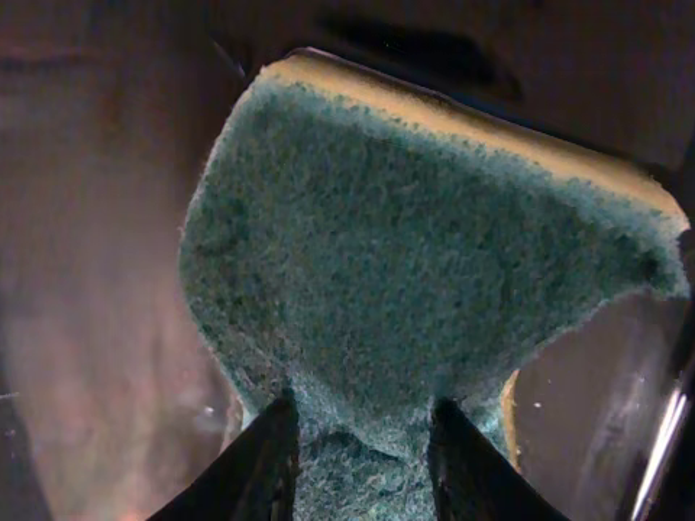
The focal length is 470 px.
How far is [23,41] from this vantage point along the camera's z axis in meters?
0.08

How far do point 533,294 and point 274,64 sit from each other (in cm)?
6.0

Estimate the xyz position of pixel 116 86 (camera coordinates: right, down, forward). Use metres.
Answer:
(-0.042, -0.032, 0.086)

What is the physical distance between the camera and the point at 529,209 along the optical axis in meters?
0.08

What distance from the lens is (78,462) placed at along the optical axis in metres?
0.12

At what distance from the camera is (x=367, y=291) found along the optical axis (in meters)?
0.08

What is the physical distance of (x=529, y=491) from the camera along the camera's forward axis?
6.0 centimetres

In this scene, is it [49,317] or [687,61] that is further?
[49,317]

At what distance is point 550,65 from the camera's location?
0.267ft

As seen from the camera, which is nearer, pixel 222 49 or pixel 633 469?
pixel 222 49

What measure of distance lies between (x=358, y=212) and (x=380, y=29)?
0.103 ft

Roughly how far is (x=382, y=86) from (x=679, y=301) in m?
0.08

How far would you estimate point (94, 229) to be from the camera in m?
0.10

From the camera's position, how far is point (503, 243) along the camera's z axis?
0.08 metres

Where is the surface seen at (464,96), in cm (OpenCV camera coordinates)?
(2.1, -2.9, 8.2)

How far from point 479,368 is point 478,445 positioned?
0.060 feet

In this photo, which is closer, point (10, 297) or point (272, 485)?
point (272, 485)

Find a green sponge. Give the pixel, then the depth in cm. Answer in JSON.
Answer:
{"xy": [432, 248], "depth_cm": 8.0}
